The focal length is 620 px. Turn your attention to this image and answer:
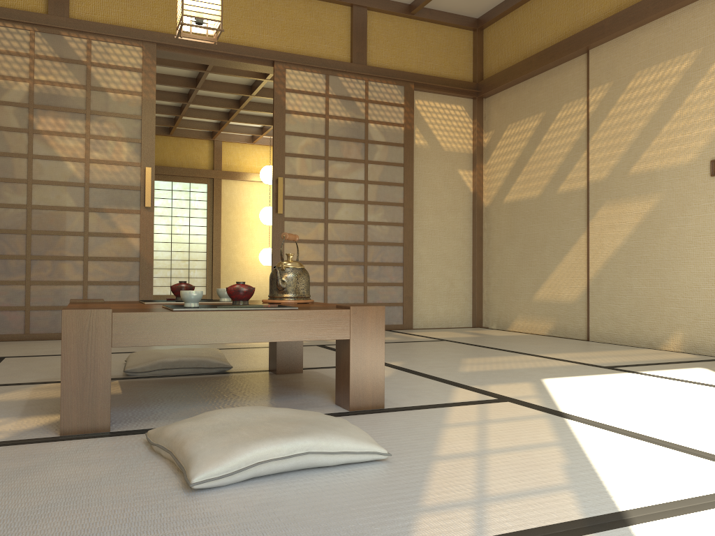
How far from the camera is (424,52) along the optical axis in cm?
584

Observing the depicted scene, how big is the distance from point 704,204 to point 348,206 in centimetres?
272

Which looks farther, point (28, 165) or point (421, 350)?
point (28, 165)

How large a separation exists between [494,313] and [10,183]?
416 centimetres

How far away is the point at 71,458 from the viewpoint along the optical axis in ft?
4.93

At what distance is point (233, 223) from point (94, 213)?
647cm

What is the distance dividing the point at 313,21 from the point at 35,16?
218cm

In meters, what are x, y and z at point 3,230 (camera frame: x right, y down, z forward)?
(-2.48, -0.26, 4.34)

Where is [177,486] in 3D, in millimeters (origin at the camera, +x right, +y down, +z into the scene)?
(-379, 460, 1302)

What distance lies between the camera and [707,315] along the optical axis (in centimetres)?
382

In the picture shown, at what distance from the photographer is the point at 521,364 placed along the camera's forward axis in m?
3.26

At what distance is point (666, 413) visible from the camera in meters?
2.06

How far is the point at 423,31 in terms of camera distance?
5.84 metres

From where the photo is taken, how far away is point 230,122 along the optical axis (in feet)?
31.8

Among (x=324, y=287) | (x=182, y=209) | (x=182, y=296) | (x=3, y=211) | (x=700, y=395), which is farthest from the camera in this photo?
(x=182, y=209)

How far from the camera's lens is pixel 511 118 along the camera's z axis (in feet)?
18.6

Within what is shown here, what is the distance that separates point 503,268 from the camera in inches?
226

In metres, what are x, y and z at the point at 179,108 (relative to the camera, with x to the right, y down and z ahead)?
(-2.67, -2.39, 9.28)

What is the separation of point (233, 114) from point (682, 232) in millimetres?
6880

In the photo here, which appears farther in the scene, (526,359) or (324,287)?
(324,287)

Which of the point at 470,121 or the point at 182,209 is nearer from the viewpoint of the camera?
the point at 470,121

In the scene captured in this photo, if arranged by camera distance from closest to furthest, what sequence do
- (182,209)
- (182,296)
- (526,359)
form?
(182,296) < (526,359) < (182,209)

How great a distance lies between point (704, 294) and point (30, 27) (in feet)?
16.1
